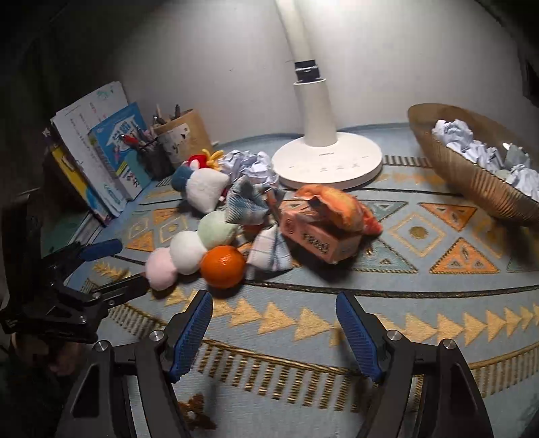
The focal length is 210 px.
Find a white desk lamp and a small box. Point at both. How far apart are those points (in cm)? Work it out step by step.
White desk lamp: pixel (341, 160), depth ≈ 24.4 cm
Small box: pixel (328, 242), depth ≈ 14.2 cm
Difference across the image ≈ 11.4 cm
Depth difference = 24.4 - 14.2 = 10.2 cm
Distance = √(difference across the image² + depth difference²) = √(11.4² + 10.2²) = 15.3 cm
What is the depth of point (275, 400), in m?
0.108
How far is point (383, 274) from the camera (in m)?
0.149
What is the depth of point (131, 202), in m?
0.412
